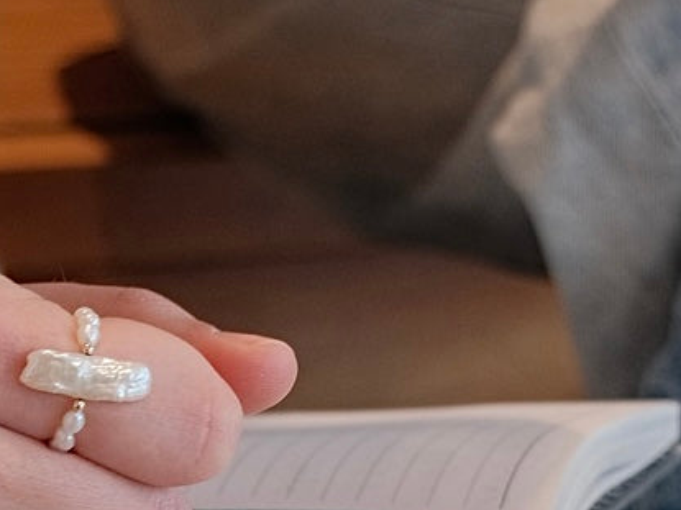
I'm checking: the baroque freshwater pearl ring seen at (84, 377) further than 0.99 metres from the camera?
No

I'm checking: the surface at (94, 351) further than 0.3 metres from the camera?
Yes

